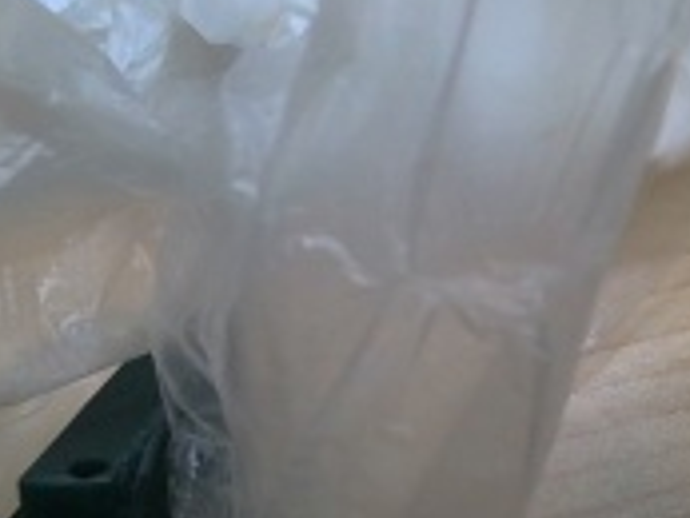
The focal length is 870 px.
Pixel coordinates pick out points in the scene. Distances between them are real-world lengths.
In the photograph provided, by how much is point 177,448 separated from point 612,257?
0.238 ft

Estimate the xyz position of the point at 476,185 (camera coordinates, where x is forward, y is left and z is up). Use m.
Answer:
(0.135, -0.021, 0.011)

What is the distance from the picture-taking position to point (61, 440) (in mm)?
78

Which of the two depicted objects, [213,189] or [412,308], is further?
[213,189]

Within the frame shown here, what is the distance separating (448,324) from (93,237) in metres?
0.057

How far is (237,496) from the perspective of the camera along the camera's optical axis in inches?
3.69

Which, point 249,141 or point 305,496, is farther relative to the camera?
point 249,141

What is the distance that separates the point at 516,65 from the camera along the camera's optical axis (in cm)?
15.1

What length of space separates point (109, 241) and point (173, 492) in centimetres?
5.8

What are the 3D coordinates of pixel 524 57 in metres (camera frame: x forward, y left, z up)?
(0.153, -0.032, 0.035)

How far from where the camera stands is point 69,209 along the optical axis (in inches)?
5.41

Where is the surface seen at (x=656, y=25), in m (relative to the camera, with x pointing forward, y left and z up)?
(0.161, -0.058, 0.044)

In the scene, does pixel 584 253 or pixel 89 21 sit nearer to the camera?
pixel 584 253

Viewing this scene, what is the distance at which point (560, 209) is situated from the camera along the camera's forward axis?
0.439 ft

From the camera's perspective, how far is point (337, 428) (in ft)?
0.327

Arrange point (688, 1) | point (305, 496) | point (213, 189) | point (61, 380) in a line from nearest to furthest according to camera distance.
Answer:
point (305, 496) < point (61, 380) < point (213, 189) < point (688, 1)

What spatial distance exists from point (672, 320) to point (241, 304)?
0.066 m

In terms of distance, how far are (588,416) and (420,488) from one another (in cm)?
3.2

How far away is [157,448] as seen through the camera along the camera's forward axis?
80 millimetres

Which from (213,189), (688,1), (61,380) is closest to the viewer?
(61,380)

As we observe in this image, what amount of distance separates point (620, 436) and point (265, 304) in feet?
0.175

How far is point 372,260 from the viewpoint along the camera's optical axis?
12.2 cm

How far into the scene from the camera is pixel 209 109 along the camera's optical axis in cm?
14.9
